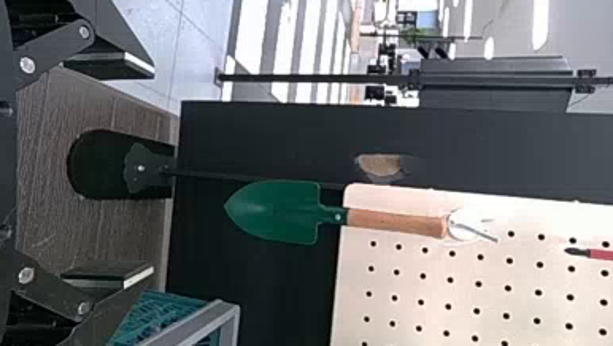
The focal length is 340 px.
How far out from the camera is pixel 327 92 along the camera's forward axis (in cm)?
494.1

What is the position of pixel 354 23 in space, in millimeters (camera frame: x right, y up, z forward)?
(841, 2609, 5921)

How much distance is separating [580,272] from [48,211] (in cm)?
54.2

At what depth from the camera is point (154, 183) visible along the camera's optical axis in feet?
1.574

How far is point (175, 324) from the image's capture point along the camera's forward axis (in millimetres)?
353

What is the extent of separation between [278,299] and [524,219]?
0.312m

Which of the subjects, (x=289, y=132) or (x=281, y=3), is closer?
(x=289, y=132)

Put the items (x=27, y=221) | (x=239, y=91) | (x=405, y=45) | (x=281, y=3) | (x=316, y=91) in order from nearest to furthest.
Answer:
(x=27, y=221)
(x=239, y=91)
(x=281, y=3)
(x=316, y=91)
(x=405, y=45)

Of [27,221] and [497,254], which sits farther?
[497,254]

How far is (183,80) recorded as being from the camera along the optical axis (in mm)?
1795

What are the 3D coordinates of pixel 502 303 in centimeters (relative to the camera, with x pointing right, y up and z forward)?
(21.1, -14.1, 36.9)

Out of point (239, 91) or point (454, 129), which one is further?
point (239, 91)

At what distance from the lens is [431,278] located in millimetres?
388

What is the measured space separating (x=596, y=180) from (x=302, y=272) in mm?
363

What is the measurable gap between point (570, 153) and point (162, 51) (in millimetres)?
1661

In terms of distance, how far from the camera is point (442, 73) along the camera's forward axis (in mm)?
1950

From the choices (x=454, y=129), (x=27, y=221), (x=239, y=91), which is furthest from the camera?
(x=239, y=91)

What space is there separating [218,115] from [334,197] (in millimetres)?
220

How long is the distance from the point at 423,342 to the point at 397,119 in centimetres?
26.9

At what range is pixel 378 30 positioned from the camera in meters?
5.942

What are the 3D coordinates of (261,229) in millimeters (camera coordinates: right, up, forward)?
(-46, -58, 352)

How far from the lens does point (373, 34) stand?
594.5cm

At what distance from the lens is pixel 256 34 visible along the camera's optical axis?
8.568 feet
